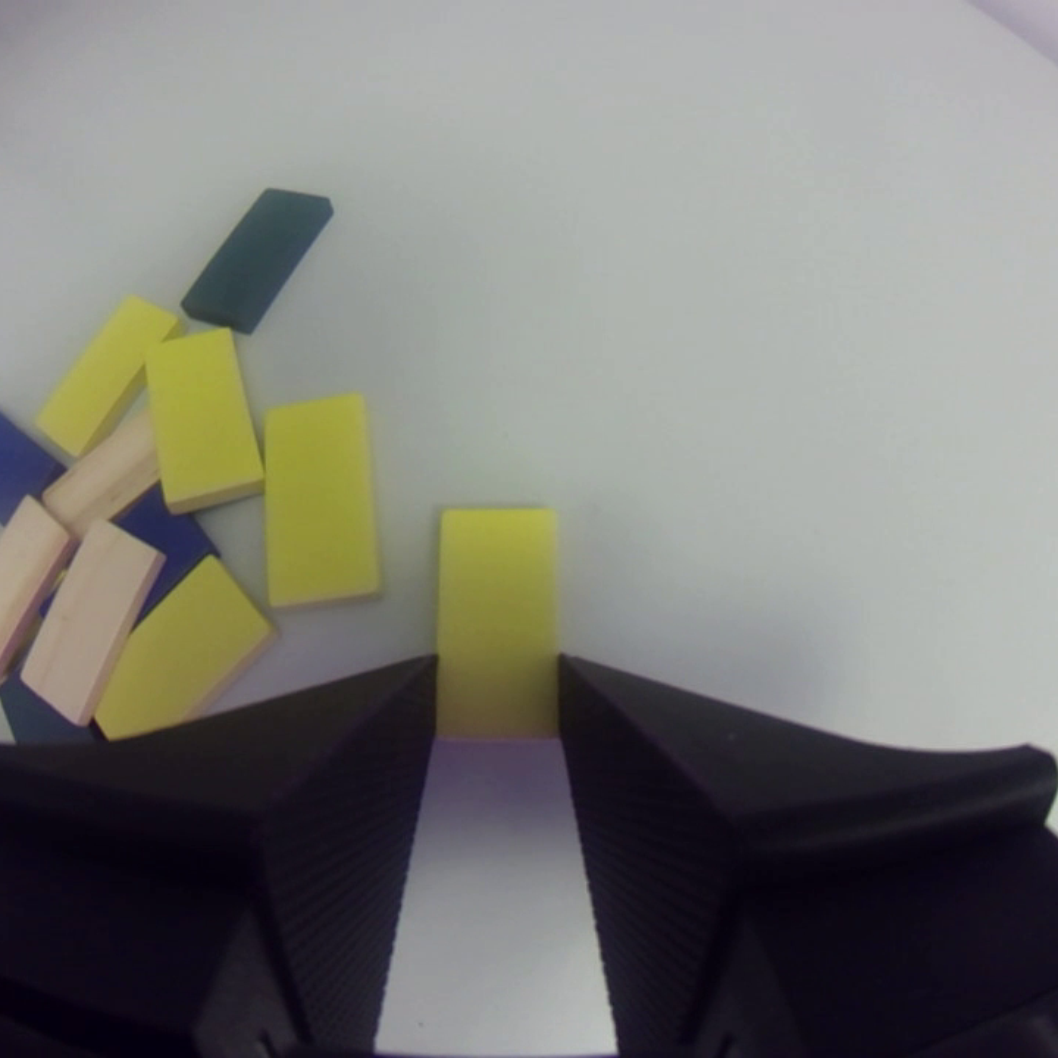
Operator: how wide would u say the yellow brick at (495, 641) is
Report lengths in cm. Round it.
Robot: 2 cm.
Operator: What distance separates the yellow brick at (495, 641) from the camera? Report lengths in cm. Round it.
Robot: 12 cm.
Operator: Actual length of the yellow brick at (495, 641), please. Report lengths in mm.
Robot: 41 mm.
